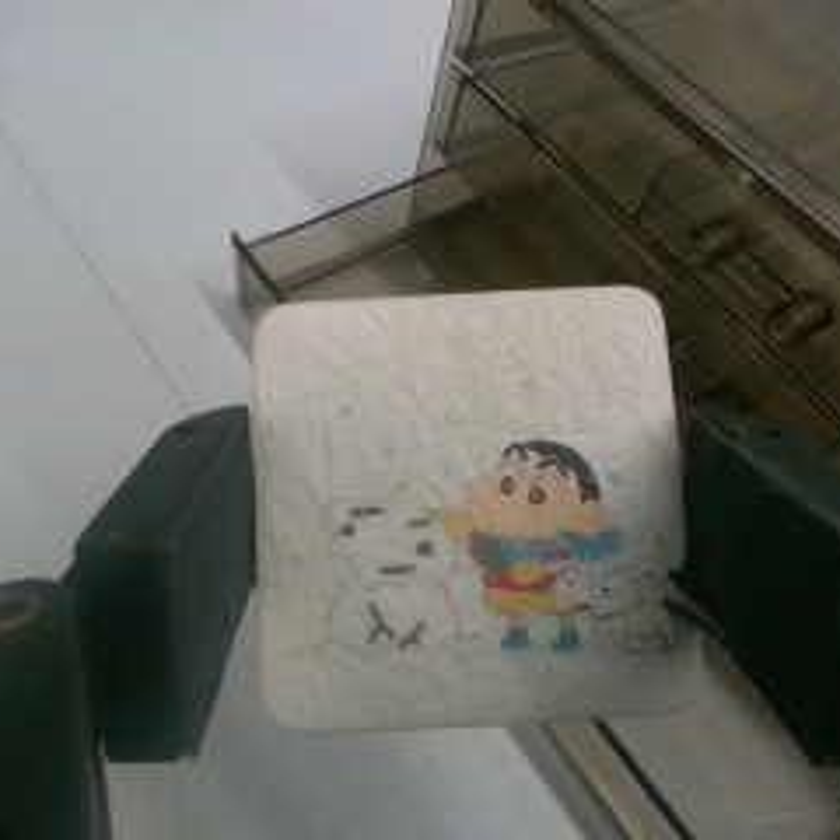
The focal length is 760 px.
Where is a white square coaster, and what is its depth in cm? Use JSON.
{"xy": [467, 449], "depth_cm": 8.8}
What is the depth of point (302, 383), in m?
0.091
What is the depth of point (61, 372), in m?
0.227
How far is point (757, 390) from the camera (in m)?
0.183
